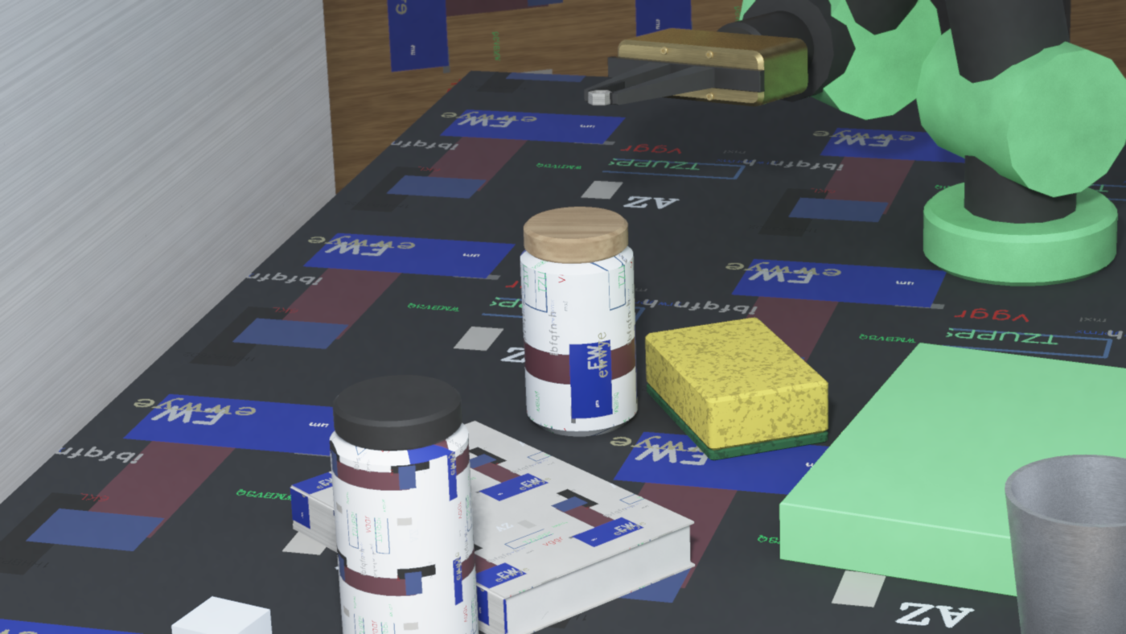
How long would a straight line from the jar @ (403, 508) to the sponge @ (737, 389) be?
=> 0.3 m
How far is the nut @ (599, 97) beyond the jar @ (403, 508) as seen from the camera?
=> 0.4 m
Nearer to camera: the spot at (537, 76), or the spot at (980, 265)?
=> the spot at (980, 265)
